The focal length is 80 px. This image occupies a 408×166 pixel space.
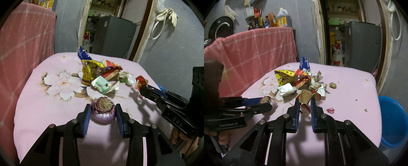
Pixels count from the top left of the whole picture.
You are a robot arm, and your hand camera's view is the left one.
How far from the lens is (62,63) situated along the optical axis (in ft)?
0.752

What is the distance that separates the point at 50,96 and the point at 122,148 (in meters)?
0.164

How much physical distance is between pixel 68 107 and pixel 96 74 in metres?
0.099

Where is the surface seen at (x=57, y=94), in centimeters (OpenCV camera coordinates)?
(-9.3, 1.7, 14.1)

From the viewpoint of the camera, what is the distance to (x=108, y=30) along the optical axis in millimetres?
854

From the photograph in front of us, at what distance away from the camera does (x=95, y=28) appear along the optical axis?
120.5 centimetres

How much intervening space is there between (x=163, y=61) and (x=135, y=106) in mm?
838

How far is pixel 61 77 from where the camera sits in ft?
0.576

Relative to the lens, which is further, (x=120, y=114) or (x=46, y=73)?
(x=46, y=73)

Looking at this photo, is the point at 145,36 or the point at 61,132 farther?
the point at 145,36

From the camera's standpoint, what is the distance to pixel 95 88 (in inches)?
6.81

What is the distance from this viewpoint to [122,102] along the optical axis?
15.7cm

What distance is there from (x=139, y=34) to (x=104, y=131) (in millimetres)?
1077

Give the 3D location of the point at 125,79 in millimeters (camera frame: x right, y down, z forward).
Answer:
(64, -16, 211)

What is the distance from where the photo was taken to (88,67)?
154 millimetres

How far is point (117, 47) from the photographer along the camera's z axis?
1.088 m

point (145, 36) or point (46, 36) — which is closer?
point (46, 36)

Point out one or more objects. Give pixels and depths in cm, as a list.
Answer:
- pink flowered cloth (51,108): 11.6 cm
- grey fridge (113,34): 92.0 cm
- purple onion (103,111): 10.7 cm
